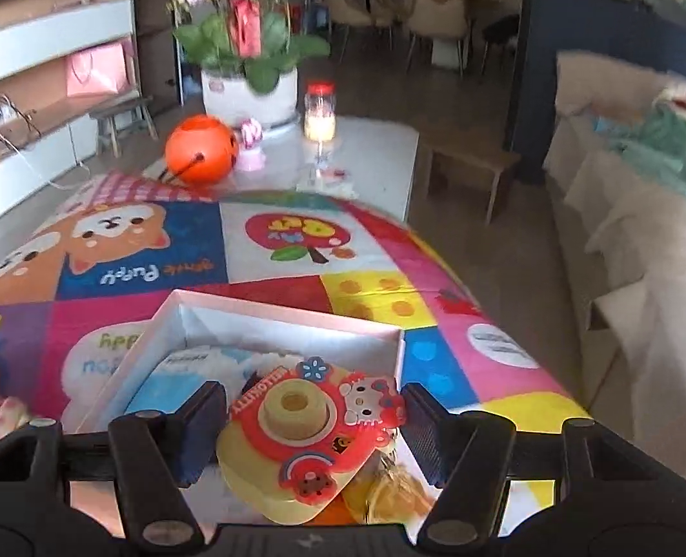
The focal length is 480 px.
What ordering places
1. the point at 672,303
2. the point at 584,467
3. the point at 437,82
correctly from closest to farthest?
the point at 584,467 < the point at 672,303 < the point at 437,82

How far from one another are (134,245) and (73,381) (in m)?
0.193

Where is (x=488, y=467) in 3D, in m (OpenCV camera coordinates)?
(0.024, 0.031, 0.073)

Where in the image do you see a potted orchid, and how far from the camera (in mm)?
(250, 36), 1047 mm

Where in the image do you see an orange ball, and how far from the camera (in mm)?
(201, 149), 878 mm

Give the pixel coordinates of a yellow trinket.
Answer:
(392, 490)

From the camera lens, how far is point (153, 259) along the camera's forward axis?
503mm

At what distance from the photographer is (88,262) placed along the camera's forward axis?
48.6 centimetres

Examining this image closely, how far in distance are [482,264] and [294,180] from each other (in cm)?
73.9

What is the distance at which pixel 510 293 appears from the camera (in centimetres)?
135.3

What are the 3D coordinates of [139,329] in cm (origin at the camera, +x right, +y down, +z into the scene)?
(-19.5, 4.9, 43.3)

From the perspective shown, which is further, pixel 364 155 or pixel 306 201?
pixel 364 155

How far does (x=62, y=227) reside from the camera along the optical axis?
54.8 centimetres

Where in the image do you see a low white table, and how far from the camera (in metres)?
(375, 146), 1.171 metres

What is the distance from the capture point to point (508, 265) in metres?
1.459

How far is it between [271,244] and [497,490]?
0.501 m

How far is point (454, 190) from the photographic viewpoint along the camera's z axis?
183.6 cm

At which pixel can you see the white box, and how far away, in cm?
(279, 316), 37.5 cm

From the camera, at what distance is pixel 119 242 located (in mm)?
519

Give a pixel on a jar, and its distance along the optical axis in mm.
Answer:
(321,113), 1147 mm

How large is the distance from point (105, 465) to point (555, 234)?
173.6cm

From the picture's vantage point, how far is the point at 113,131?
2062 mm
